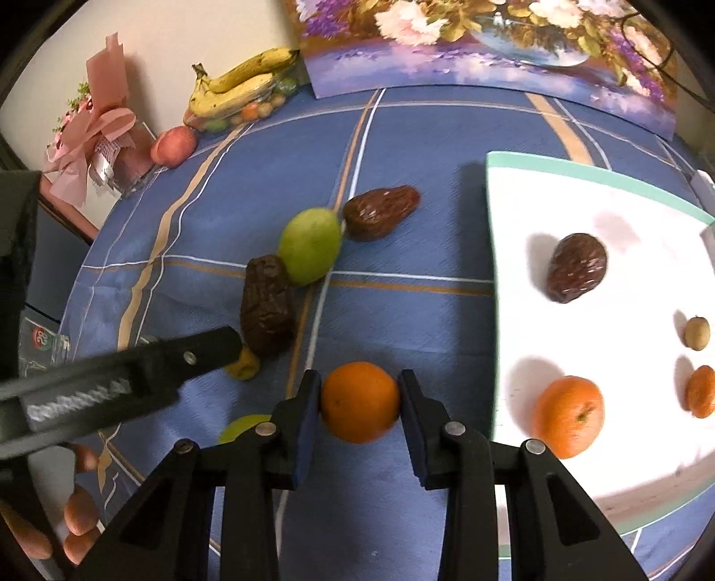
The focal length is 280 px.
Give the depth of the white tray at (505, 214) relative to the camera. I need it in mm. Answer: The camera is 159 mm from the white tray at (505, 214).
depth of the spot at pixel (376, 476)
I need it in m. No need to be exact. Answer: 0.12 m from the camera.
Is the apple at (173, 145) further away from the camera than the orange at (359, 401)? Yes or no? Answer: Yes.
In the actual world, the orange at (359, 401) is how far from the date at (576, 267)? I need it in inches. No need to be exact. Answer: Around 5 in.
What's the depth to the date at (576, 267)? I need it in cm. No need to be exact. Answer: 11 cm, roughly.
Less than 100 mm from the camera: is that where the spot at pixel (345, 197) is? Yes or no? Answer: No.
